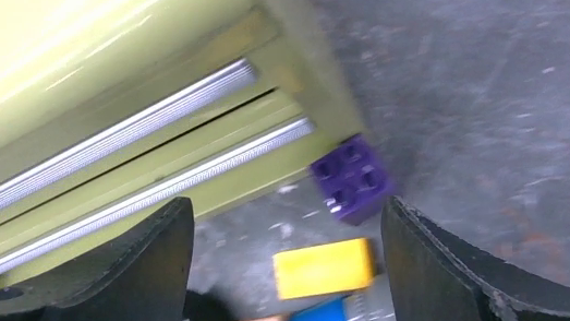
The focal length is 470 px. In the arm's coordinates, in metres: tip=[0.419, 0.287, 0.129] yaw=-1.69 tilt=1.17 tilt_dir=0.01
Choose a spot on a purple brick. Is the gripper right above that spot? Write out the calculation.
Purple brick: pixel (350, 176)
Spot straight below the gripper: (347, 235)
Error right in the image ≈ 0.007 m
Error up in the image ≈ 0.026 m
Image right, in the arm's axes = (cos(yaw), sin(yaw)) = (cos(-1.69), sin(-1.69)) = (-0.119, -0.993)
Image up, in the arm's axes = (-sin(yaw), cos(yaw)) = (0.993, -0.119)
Move = error right × image right + error up × image up = 0.007 × (-0.119, -0.993) + 0.026 × (0.993, -0.119) = (0.025, -0.010) m
Target = tip + move = (0.419, 0.287) + (0.025, -0.010) = (0.444, 0.277) m
Distance to move = √(0.025² + (-0.010)²) = 0.027 m
Lined up (within 0.02 m)? 0.027 ≥ 0.02, so no
